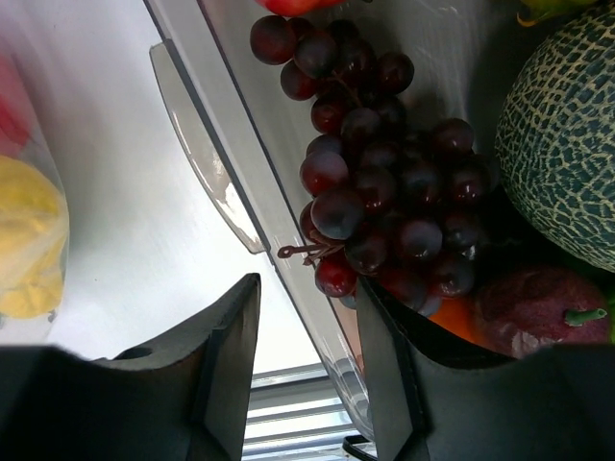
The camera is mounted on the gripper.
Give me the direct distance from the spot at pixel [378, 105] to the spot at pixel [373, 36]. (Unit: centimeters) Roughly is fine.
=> 5
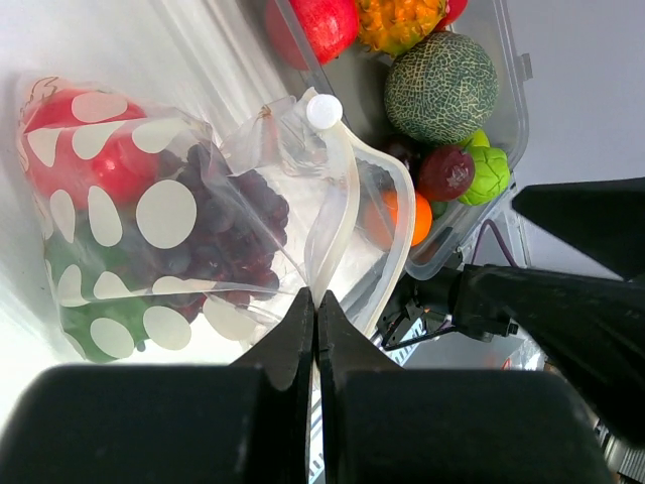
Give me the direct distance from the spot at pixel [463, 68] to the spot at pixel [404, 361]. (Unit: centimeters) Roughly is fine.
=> 40
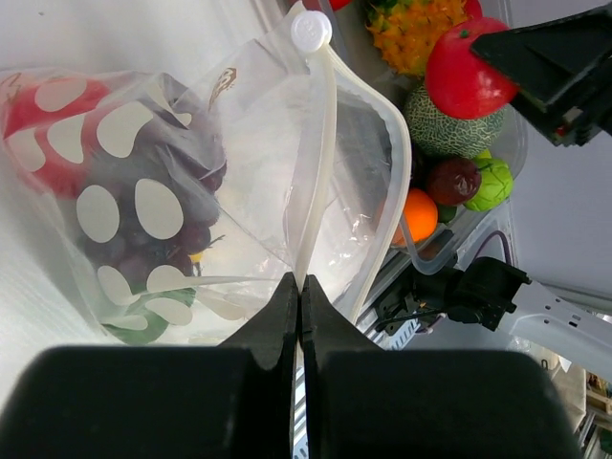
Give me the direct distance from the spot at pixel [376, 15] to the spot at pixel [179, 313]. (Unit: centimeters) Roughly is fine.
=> 36
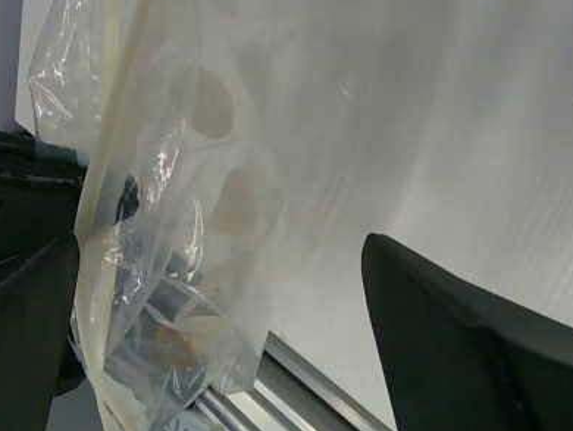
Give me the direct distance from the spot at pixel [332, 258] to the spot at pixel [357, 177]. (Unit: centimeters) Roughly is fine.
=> 6
